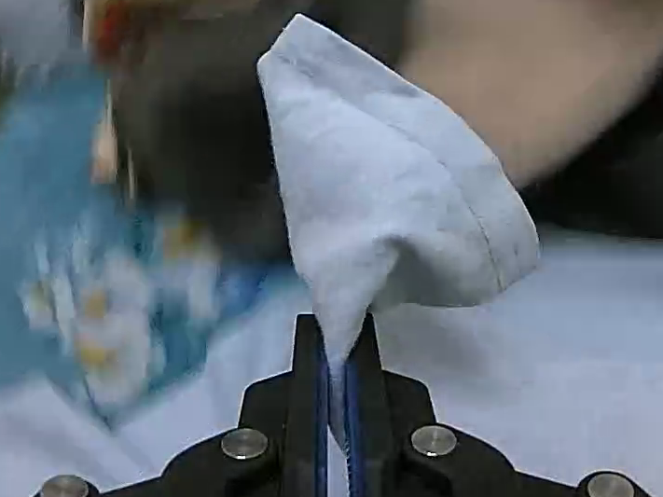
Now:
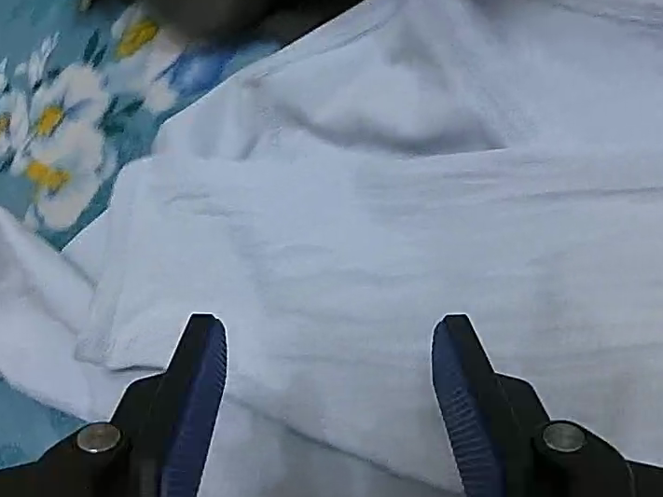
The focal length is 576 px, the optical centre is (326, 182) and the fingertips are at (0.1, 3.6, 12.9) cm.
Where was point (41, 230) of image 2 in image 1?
[92, 405]
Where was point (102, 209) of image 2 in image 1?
[152, 398]
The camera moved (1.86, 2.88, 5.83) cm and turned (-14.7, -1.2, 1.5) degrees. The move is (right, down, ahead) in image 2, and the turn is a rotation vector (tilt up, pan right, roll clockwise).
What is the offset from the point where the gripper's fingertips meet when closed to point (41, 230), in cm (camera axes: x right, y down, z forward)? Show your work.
Match in image 1: (92, 405)
Lens distortion: large, but it mostly cancels out here
With the camera's turn undone = (92, 405) rotated by (14.7, 1.2, -1.5) degrees = (124, 252)
Parallax in x = 124 − 41 = 83 px
Pixels from centre = 124 − 326 = -202 px
Depth = (focal length × move right − pixels from centre × move ahead) / parallax = (576 × 1.86 − (-202) × 5.83) / 83 = (1071.36 − (-1177.66)) / 83 = 2249.02 / 83 = 27.1 cm
Right of the camera ≈ -14.7 cm
Down from the camera ≈ 2.5 cm
From the fingertips = (right, down, depth) − fingertips = (-14.7, 2.5, 27.1) − (0.1, 3.6, 12.9) = (-14.8, -1.1, 14.2) cm
Would closing now pinch that exact spot? no
